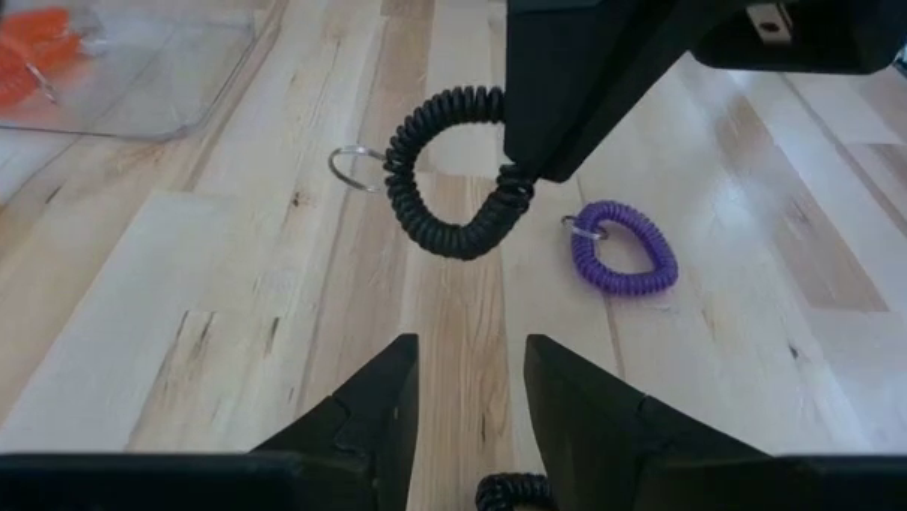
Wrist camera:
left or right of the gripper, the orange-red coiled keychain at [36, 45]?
left
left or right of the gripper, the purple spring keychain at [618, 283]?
right
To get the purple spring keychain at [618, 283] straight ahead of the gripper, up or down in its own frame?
down
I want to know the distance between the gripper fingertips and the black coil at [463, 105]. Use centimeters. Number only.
6.3
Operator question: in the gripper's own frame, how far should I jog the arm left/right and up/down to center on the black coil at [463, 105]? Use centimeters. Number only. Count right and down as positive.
-0.2, -5.4
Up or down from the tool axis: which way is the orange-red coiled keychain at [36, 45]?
up
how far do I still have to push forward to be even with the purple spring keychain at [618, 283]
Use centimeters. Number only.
10.0
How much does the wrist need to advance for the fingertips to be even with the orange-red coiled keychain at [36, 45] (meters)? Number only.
0.229
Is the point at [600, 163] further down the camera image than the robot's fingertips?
no
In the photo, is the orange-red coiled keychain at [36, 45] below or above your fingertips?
above
